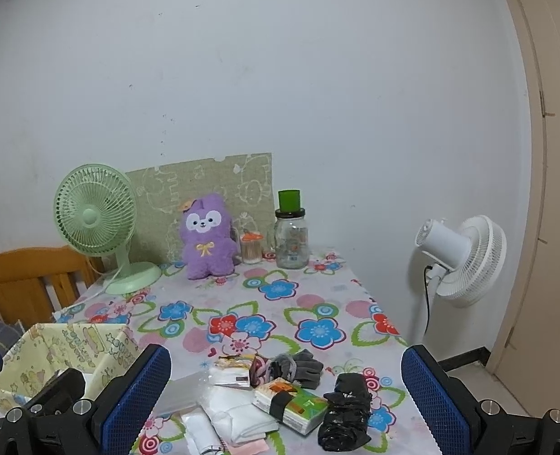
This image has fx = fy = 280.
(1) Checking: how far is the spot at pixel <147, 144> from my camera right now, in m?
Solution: I'd say 0.701 metres.
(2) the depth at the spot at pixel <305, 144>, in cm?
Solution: It's about 75.0 centimetres away.
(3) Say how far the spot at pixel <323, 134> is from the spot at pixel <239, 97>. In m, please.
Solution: It comes to 0.253 metres.
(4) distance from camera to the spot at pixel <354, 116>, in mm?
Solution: Roughly 740 millimetres.
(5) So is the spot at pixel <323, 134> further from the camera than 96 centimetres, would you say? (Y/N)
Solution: N.
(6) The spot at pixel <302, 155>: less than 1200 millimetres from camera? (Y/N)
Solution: Y.
